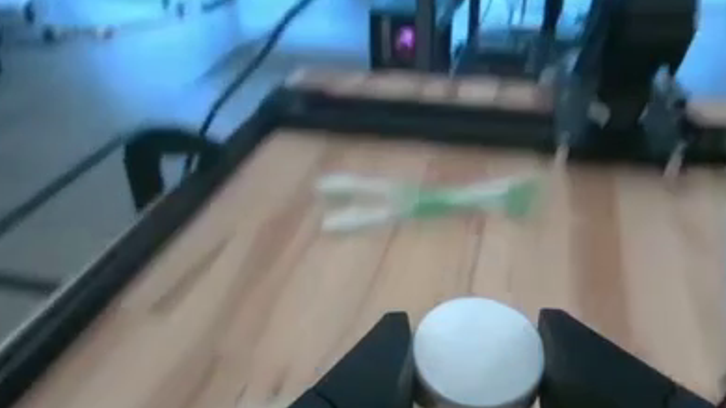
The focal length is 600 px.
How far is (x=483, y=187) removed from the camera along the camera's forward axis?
1.755 feet

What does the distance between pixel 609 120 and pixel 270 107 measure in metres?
0.358

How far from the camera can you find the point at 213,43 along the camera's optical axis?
146.50 inches

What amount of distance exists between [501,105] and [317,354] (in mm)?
404

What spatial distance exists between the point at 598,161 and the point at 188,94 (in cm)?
278.7

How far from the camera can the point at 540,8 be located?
3.033 metres

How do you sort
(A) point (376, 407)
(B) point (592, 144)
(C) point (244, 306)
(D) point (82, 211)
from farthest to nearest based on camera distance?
(D) point (82, 211) → (B) point (592, 144) → (C) point (244, 306) → (A) point (376, 407)

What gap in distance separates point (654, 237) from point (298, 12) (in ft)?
13.005

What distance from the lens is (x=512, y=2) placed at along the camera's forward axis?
313.2 centimetres

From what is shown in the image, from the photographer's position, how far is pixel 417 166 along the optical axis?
58.9 cm

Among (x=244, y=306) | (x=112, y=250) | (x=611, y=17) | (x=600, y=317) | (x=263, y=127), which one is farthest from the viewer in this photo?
(x=263, y=127)

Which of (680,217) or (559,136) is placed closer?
(680,217)

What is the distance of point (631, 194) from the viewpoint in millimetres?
526

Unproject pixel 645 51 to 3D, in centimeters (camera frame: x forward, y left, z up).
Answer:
(51.7, -25.0, 13.6)

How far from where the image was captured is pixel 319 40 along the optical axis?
371.7 centimetres

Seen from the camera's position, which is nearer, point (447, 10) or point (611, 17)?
point (611, 17)

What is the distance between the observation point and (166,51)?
11.976 feet

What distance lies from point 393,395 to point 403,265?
38.8cm

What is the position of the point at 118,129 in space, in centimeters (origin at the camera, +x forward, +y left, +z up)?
(279.1, 107.3, 32.6)

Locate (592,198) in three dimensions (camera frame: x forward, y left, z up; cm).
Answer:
(52.6, -20.7, 0.5)

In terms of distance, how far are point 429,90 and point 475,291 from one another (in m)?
0.369

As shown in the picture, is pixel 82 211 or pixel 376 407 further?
pixel 82 211

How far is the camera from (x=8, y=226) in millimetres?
2076
